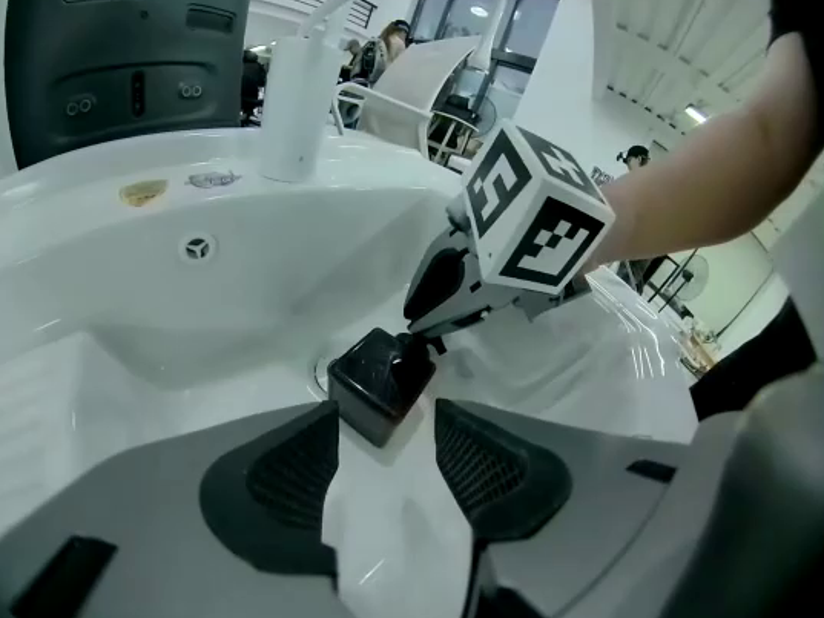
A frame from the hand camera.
will need to grip the bottle located at (382,376), how wide is it
[1] 150 millimetres
[2] 35 millimetres
[3] 312 millimetres
[4] 72 millimetres
4
How far away does the white faucet located at (293,105) sit from the point where this was shot?
[1] 210 millimetres
[2] 140 millimetres
2
Checking: how far is the bottle located at (382,376) from my camera right now?
[1] 126 millimetres
[2] 281 millimetres
[3] 84 millimetres
[4] 188 millimetres
4
Distance, the bottle located at (382,376) to the white faucet located at (293,105)?
[1] 226 millimetres
[2] 113 millimetres
[3] 160 millimetres
1
